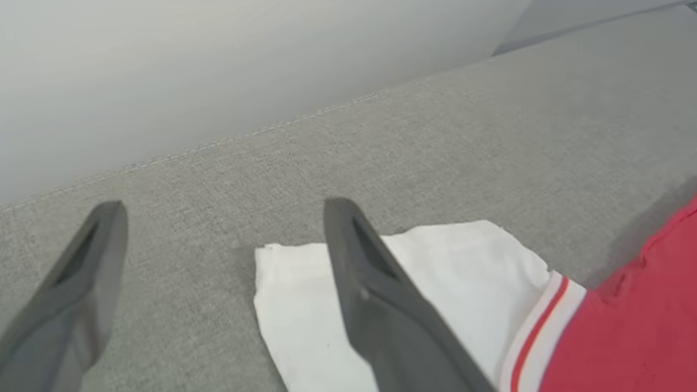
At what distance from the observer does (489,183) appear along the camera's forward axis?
0.34 metres

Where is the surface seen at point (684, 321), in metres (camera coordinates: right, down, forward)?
(0.174, 0.065, 0.310)

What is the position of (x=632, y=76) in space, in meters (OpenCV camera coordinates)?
(0.234, -0.102, 0.459)

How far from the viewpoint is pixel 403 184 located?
31.4 cm

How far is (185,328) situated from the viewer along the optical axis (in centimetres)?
22.6

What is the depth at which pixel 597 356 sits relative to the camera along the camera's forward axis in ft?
0.92

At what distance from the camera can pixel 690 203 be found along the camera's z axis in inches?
14.67

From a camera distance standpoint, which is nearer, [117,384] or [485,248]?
[117,384]

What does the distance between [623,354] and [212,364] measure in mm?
203

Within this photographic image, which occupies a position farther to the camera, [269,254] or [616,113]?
[616,113]

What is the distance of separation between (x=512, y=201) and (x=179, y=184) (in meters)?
0.20

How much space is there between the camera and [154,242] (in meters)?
0.25

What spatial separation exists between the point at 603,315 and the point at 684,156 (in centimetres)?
18.0

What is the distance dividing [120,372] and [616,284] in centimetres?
26.4

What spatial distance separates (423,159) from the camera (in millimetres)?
331

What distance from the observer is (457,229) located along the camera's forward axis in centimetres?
29.7

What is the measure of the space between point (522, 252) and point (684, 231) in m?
0.12

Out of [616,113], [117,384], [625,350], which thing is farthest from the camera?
[616,113]

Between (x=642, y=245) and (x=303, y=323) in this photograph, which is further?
(x=642, y=245)

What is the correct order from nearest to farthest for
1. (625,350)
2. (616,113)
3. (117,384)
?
(117,384) → (625,350) → (616,113)

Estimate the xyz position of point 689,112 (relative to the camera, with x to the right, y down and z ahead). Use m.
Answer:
(0.269, -0.069, 0.451)

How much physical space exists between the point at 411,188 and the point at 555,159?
0.369 ft

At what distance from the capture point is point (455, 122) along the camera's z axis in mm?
359
